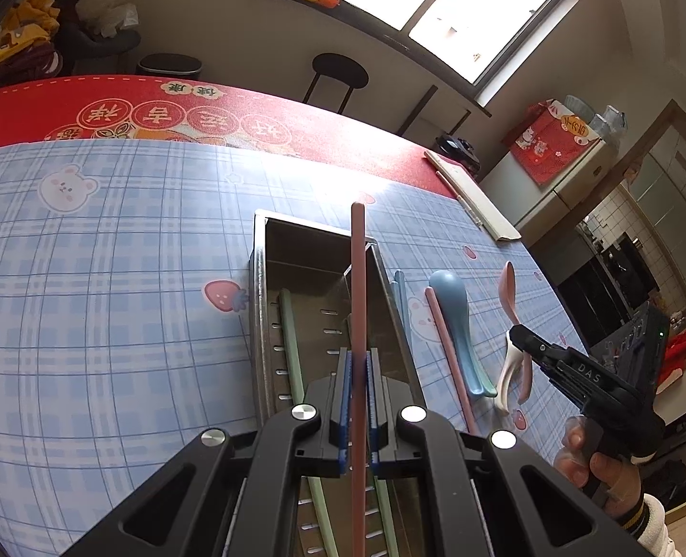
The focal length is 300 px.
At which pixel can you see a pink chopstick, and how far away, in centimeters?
(357,268), 12.3 centimeters

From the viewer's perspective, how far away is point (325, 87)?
1057mm

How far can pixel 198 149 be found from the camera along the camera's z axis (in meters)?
0.255

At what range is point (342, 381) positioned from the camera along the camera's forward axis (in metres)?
0.095

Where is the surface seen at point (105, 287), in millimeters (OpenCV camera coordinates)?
(-148, 5, 139)

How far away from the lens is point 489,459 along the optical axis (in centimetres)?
6.0

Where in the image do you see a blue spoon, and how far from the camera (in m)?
[450, 297], 0.277 m

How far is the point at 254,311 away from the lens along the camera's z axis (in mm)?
145

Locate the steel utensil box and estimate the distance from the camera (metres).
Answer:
(264,268), 0.162 metres

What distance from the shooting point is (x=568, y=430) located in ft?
0.548

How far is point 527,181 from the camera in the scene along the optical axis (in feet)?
5.095

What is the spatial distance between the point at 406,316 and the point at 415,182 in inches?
11.75

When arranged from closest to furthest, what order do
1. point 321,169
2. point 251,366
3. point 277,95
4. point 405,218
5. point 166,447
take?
point 166,447, point 251,366, point 321,169, point 405,218, point 277,95

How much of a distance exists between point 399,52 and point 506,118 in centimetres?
100.3

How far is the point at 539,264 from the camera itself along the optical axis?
3105 millimetres

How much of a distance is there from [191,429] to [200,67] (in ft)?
3.376

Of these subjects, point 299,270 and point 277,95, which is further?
point 277,95

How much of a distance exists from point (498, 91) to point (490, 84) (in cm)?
7.6

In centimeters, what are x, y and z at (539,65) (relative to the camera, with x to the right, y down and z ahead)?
(123.6, -138.1, 119.5)

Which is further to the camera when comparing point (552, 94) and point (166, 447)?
point (552, 94)

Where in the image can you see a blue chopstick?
(399, 297)
